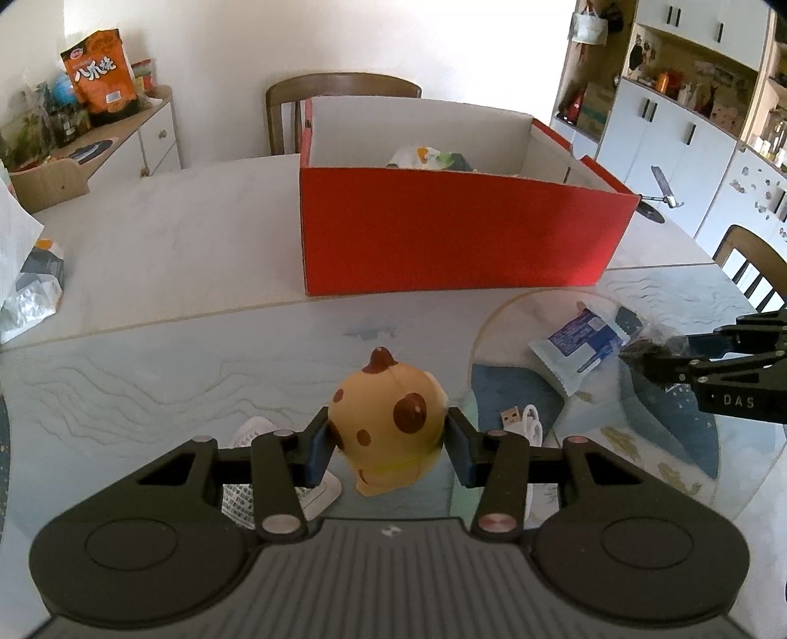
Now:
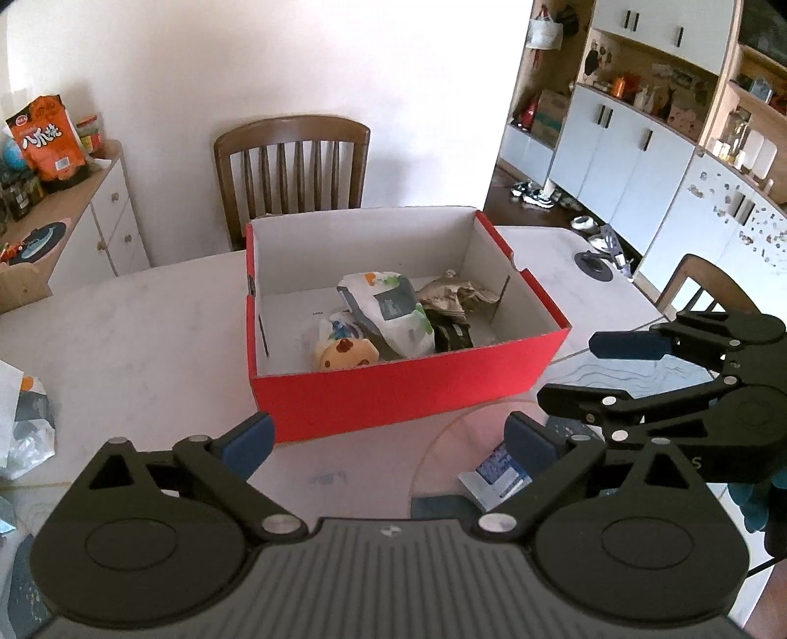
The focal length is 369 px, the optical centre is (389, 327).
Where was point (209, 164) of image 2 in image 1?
[260, 112]
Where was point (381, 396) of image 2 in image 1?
[445, 228]
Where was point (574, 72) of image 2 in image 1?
[619, 66]
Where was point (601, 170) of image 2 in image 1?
[645, 164]
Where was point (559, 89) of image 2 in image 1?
[604, 84]
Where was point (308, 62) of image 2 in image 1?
[362, 23]
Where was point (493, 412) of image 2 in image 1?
[560, 296]
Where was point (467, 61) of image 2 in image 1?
[515, 34]
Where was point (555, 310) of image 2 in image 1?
[619, 185]
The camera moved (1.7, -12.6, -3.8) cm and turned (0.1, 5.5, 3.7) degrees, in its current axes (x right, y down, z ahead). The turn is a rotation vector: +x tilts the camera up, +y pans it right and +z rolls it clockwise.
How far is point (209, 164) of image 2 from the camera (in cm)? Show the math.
Same point in image 1: (260, 112)
Lens distortion: too large to triangulate
Estimated depth ≈ 91.6 cm
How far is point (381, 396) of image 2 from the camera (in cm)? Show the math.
Same point in image 1: (445, 228)
Lens distortion: small
Corrected for the turn = (445, 228) rotated by (-0.1, -5.5, -3.7) degrees = (403, 227)
Disparity in y = 227 - 396 = -169 px
Pixels from centre = 227 - 327 = -100 px
Depth = (focal length · move down - pixels from centre · move ahead) / disparity = (369 · (-12.6) - (-100) · (-3.8)) / (-169) = (-4649.4 - 380) / (-169) = -5029.4 / (-169) = 29.8 cm
